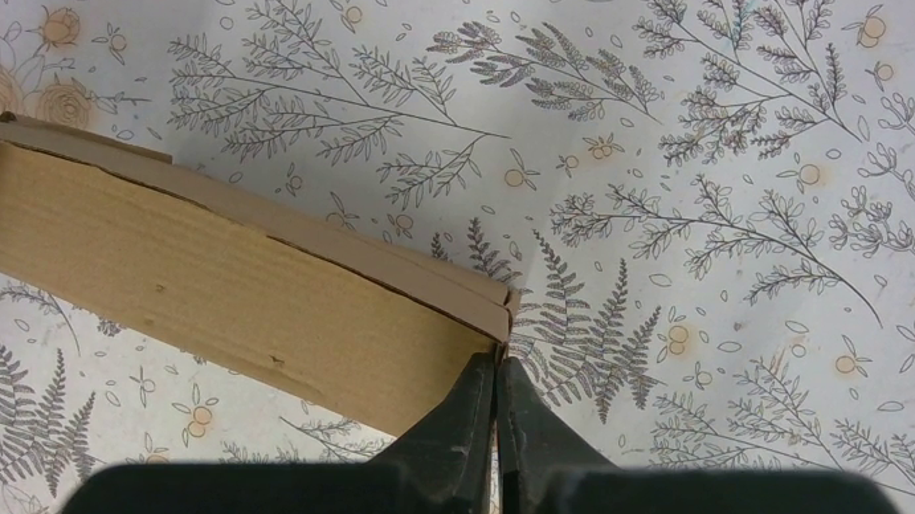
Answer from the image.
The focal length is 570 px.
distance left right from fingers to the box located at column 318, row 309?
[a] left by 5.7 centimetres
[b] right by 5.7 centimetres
[a]
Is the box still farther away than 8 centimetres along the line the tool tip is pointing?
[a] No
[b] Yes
[a]
